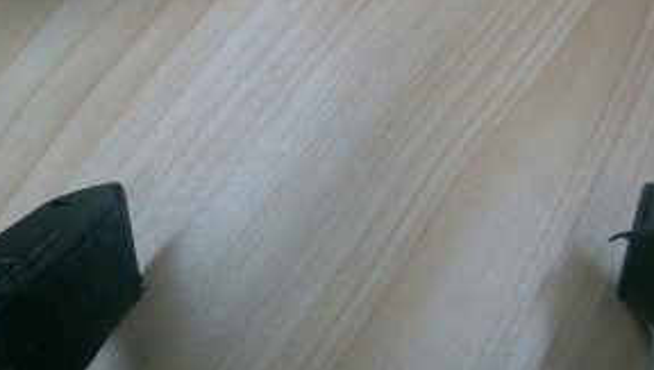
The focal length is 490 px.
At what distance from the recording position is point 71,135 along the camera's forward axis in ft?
0.36

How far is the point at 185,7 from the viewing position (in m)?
0.13

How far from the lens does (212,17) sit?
0.12m

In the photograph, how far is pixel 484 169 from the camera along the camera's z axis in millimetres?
105

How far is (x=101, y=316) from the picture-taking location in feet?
0.25

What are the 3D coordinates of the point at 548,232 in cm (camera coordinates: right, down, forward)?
(4.5, 1.0, 9.8)

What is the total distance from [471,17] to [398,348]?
0.08 m

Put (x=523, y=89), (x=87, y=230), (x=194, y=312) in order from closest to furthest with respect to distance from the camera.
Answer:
(x=87, y=230), (x=194, y=312), (x=523, y=89)

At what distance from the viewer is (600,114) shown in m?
0.11

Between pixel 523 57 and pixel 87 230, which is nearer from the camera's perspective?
pixel 87 230

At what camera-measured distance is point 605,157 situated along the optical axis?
10.5 cm

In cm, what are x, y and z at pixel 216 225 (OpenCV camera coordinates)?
(-2.2, 0.8, 10.1)

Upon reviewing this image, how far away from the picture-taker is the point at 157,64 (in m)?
0.12

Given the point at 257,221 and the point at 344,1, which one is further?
the point at 344,1

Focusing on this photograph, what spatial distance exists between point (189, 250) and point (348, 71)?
5.5 centimetres

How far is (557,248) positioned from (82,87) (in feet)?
0.36

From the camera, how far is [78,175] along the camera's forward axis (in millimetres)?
107

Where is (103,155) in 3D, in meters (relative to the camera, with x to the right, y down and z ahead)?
(-0.049, -0.006, 0.109)

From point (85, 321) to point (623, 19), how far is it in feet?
0.45

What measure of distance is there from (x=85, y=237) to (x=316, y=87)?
6.2cm

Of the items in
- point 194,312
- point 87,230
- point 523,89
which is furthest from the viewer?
point 523,89

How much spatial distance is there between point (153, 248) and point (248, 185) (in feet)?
0.07
